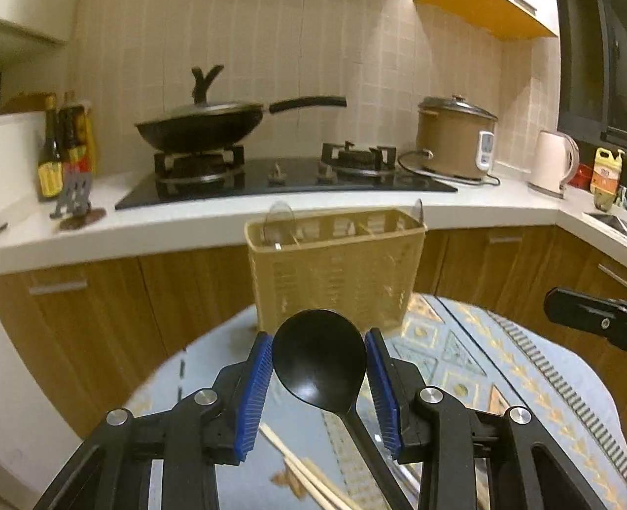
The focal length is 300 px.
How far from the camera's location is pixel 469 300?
72.6cm

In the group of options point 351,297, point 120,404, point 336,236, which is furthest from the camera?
point 120,404

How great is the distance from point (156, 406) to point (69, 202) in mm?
350

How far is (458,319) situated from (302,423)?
26.3cm

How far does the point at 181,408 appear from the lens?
0.07m

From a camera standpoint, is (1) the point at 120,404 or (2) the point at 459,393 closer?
(2) the point at 459,393

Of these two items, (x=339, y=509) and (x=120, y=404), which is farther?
(x=120, y=404)

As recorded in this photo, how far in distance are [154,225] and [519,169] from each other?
1.38 metres

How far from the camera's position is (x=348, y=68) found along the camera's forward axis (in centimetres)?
91.6

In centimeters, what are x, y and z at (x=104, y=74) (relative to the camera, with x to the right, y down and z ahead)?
(-67.8, -58.9, 67.8)

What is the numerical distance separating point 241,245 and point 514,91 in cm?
137.7

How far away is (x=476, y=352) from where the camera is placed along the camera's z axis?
1.088 ft

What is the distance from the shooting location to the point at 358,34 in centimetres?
86.3

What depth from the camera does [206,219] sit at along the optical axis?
425 mm

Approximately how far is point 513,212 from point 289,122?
73.9 cm

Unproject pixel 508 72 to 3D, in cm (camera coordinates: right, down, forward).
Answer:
(89.9, -86.0, 100.5)

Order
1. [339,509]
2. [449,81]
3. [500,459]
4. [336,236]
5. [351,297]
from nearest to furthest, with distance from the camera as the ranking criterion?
[500,459]
[339,509]
[351,297]
[336,236]
[449,81]

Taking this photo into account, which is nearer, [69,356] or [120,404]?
[69,356]

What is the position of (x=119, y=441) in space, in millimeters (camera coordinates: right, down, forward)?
(-49, 46, 53)

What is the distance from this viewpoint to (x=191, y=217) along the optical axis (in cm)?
41.8

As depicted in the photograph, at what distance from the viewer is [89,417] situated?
20.79 inches

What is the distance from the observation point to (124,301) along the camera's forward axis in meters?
0.45

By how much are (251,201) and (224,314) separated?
20.7 cm
